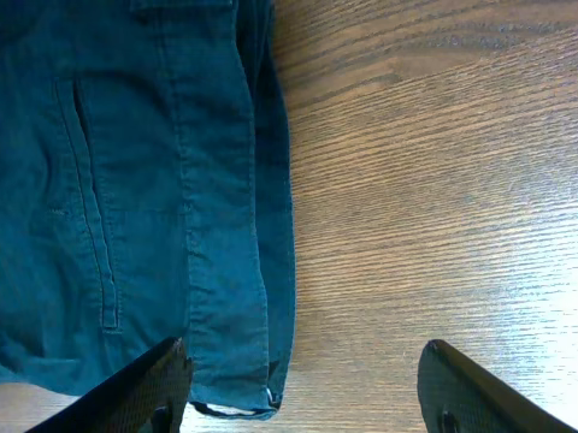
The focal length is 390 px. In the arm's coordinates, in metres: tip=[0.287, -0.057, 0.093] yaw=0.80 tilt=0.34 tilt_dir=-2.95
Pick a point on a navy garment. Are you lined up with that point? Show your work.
Navy garment: pixel (107, 220)
Where the gripper would land: (364, 238)
Offset right in the picture ≈ -0.139 m
Offset up in the picture ≈ 0.003 m
Picture right, in the arm's axes = (cos(yaw), sin(yaw)) = (cos(0.80), sin(0.80)) = (0.697, 0.717)
Picture up, in the arm's axes = (-sin(yaw), cos(yaw)) = (-0.717, 0.697)
Move = offset right · picture right + offset up · picture up = -0.139 · (0.697, 0.717) + 0.003 · (-0.717, 0.697) = (-0.099, -0.098) m
Goal = tip + move = (0.287, -0.057) + (-0.099, -0.098) = (0.188, -0.155) m
Length of the move = √((-0.099)² + (-0.098)²) = 0.139 m
Lined up (within 0.02 m)? 0.139 ≥ 0.02, so no
